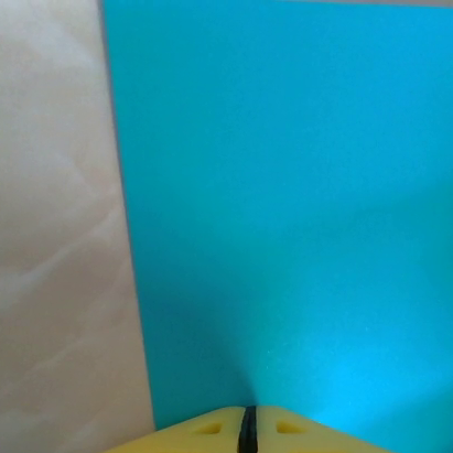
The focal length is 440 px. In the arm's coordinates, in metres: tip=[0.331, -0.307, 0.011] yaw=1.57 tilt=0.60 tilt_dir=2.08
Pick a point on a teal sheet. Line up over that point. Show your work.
Teal sheet: pixel (317, 151)
Spot straight below the gripper: (246, 426)
Gap right in the image ≈ 0.016 m
Gap up in the image ≈ 0.058 m
Image right, in the arm's axes = (cos(yaw), sin(yaw)) = (cos(1.57), sin(1.57)) = (0.001, 1.000)
Image up, in the arm's axes = (-sin(yaw), cos(yaw)) = (-1.000, 0.001)
Move = gap right · image right + gap up · image up = 0.016 · (0.001, 1.000) + 0.058 · (-1.000, 0.001) = (-0.058, 0.016) m
Goal = tip + move = (0.331, -0.307) + (-0.058, 0.016) = (0.273, -0.291) m
Length of the move = √((-0.058)² + 0.016²) = 0.060 m
Lined up before moving (within 0.02 m)? 0.060 ≥ 0.02, so no
